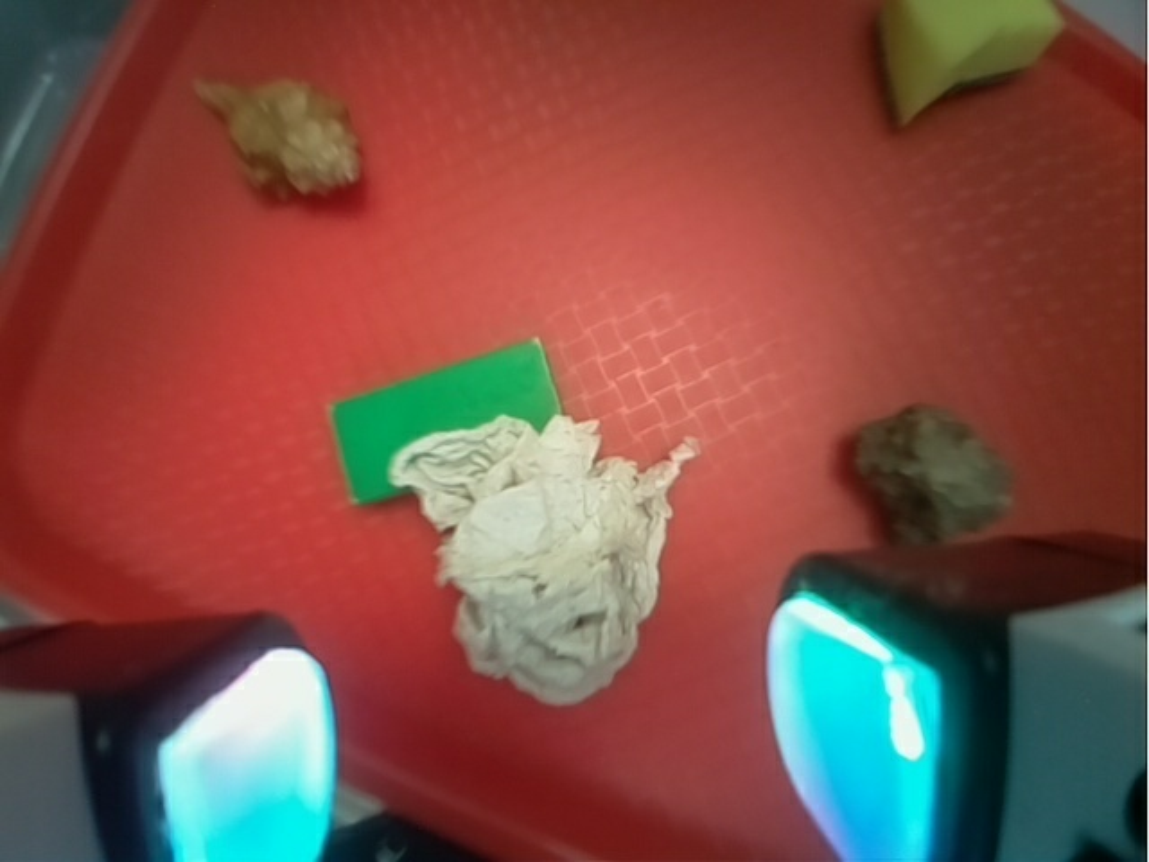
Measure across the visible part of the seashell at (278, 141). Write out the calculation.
True size ≈ 3.2 cm
Endpoints: (277, 81), (279, 198)
Size in the image = √((279 - 277)² + (198 - 81)²) = 117 px
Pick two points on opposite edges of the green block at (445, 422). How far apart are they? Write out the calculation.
True size ≈ 6.0 cm
Endpoints: (339, 459), (553, 385)
Size in the image = √((553 - 339)² + (459 - 385)²) = 226 px
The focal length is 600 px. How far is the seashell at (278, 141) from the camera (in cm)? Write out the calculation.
Distance from the camera = focal length · true size / size in the image = 600 · 3.2 / 117 = 16.4 cm
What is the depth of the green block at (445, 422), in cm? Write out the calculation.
Distance from the camera = focal length · true size / size in the image = 600 · 6.0 / 226 = 15.9 cm
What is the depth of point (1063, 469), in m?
0.157
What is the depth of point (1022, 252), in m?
0.164
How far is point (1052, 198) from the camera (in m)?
0.165
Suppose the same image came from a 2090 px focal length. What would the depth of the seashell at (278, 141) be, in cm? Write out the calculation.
Distance from the camera = focal length · true size / size in the image = 2090 · 3.2 / 117 = 57.2 cm
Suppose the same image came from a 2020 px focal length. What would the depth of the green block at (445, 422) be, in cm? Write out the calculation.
Distance from the camera = focal length · true size / size in the image = 2020 · 6.0 / 226 = 53.6 cm
